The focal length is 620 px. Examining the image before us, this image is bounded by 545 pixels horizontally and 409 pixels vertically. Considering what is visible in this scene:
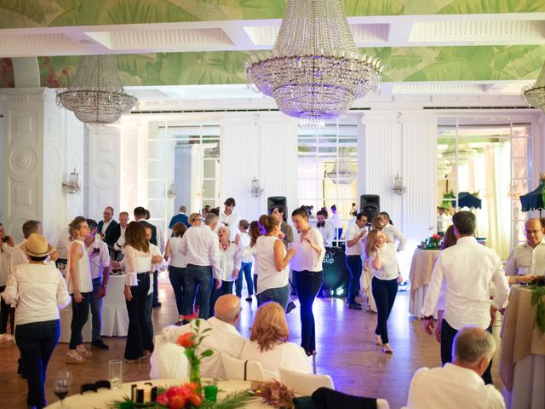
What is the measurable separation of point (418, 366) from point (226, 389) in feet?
12.8

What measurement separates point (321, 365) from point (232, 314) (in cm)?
301

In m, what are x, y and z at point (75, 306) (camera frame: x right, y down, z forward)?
(-2.15, 1.11, 6.81)

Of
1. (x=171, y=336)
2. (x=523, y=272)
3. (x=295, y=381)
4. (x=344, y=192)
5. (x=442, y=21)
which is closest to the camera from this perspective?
(x=295, y=381)

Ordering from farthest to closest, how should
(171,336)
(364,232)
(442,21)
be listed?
(364,232)
(442,21)
(171,336)

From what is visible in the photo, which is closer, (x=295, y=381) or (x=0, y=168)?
(x=295, y=381)

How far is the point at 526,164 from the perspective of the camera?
14.7 meters

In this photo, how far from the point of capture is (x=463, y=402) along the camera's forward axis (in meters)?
3.04

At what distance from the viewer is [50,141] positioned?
11.7m

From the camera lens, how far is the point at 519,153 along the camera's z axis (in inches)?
665

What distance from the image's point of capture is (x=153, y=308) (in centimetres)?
1049

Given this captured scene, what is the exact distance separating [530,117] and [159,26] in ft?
33.2

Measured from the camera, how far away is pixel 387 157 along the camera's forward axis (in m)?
14.2

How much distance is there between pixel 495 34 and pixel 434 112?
5929 millimetres

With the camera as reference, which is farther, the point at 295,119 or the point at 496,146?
the point at 496,146

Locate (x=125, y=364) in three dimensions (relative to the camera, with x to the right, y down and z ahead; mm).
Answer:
(-1595, 1734, 6781)

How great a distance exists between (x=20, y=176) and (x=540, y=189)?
9.11 metres

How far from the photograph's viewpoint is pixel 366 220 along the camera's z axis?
10.6 m

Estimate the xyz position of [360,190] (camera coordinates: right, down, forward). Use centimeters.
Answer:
(206, -33, 1459)

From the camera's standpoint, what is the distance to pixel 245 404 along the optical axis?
3098mm

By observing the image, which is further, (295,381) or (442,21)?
(442,21)

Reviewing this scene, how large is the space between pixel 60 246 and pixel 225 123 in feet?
24.4

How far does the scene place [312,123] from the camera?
7582 millimetres
